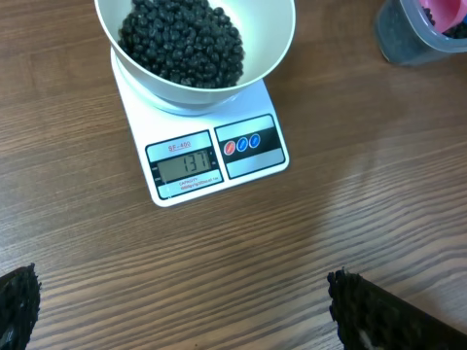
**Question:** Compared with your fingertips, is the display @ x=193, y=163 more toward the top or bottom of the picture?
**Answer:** Top.

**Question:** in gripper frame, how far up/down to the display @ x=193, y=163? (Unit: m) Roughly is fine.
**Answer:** Down by 0.06 metres.

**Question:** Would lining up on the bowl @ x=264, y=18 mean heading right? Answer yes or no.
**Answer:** Yes.

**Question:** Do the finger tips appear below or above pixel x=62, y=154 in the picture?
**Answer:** Below.

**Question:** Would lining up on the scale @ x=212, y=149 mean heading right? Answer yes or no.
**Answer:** Yes.

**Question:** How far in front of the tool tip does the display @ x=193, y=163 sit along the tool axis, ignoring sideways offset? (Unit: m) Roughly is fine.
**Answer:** Approximately 0.22 metres.

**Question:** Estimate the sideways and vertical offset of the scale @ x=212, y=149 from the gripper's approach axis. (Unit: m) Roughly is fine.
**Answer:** Right by 0.02 metres and down by 0.04 metres.

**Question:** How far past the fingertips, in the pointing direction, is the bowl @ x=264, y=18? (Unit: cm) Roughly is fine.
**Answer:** Approximately 27 centimetres.

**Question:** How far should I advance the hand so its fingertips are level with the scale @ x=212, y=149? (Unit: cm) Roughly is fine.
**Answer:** Approximately 23 centimetres.

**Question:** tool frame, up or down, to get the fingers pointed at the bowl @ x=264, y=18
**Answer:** Up.

